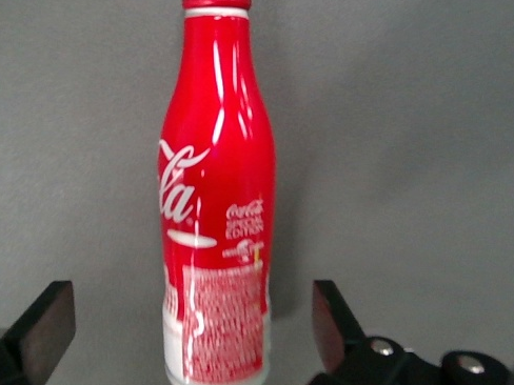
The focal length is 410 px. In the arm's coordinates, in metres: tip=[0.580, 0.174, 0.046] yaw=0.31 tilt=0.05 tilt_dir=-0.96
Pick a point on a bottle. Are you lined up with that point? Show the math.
Bottle: at (218, 180)
Spot straight below the gripper: (188, 288)
Gap right in the picture ≈ 0.012 m
Gap up in the picture ≈ 0.043 m
Picture right, in the arm's axes = (cos(yaw), sin(yaw)) = (cos(0.31), sin(0.31)) = (0.952, 0.305)
Picture up, in the arm's axes = (-sin(yaw), cos(yaw)) = (-0.305, 0.952)
Move = gap right * picture right + gap up * picture up = 0.012 * (0.952, 0.305) + 0.043 * (-0.305, 0.952) = (-0.002, 0.045) m
Goal = tip + move = (0.580, 0.174) + (-0.002, 0.045) = (0.578, 0.219) m
Length of the move = sqrt((-0.002)^2 + 0.045^2) = 0.045 m
Lined up (within 0.02 m)? 0.045 >= 0.02, so no
